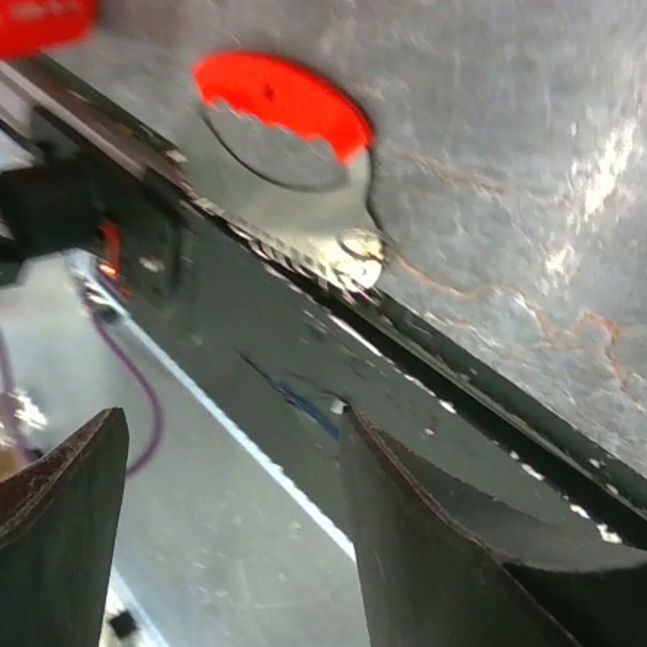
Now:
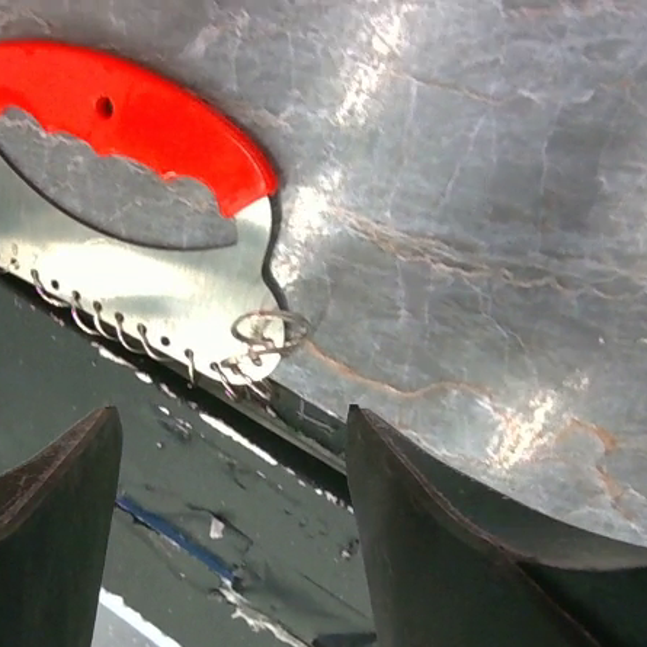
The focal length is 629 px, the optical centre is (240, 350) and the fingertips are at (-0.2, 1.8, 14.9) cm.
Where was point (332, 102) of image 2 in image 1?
[407, 75]
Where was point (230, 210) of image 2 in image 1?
[343, 159]
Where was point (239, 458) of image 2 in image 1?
[357, 352]
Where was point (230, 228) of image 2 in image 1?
[344, 173]
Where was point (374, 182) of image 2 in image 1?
[435, 130]
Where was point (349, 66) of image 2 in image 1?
[416, 49]
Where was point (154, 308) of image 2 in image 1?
[301, 236]
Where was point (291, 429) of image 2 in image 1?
[391, 326]
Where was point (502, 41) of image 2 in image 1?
[513, 20]
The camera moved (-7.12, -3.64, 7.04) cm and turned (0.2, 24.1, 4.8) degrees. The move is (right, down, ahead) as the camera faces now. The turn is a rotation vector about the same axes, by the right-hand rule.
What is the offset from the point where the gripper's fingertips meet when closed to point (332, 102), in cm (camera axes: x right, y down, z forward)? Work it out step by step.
In image 1: (407, 75)
Lens distortion: small
Corrected for the turn = (407, 75) rotated by (-0.2, -24.1, -4.8) degrees = (115, 80)
Disparity in x = 115 - 332 = -217 px
Pixels from centre = 115 - 240 = -125 px
Depth = (focal length * move right - pixels from centre * move ahead) / disparity = (629 * (-7.12) - (-125) * 7.04) / (-217) = (-4478.48 - (-880)) / (-217) = -3598.48 / (-217) = 16.6 cm
Right of the camera = (x - centre x) * depth / focal length = (332 - 240) * 16.6 / 629 = 2.4 cm
Down from the camera = (y - centre y) * depth / focal length = (102 - 350) * 16.6 / 629 = -6.5 cm
From the fingertips = (right, down, depth) - fingertips = (2.4, -6.5, 16.6) - (-0.2, 1.8, 14.9) = (2.6, -8.3, 1.7) cm
Between the fingers? no
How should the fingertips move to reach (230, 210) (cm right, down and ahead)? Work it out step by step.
In image 1: (343, 159)
Lens distortion: small
Corrected for the turn = (343, 159) rotated by (-0.2, -24.1, -4.8) degrees = (57, 160)
Disparity in x = 57 - 230 = -173 px
Pixels from centre = 57 - 240 = -183 px
Depth = (focal length * move right - pixels from centre * move ahead) / disparity = (629 * (-7.12) - (-183) * 7.04) / (-173) = (-4478.48 - (-1288.32)) / (-173) = -3190.16 / (-173) = 18.4 cm
Right of the camera = (x - centre x) * depth / focal length = (230 - 240) * 18.4 / 629 = -0.3 cm
Down from the camera = (y - centre y) * depth / focal length = (210 - 350) * 18.4 / 629 = -4.1 cm
From the fingertips = (right, down, depth) - fingertips = (-0.3, -4.1, 18.4) - (-0.2, 1.8, 14.9) = (-0.1, -5.9, 3.5) cm
Between the fingers? no
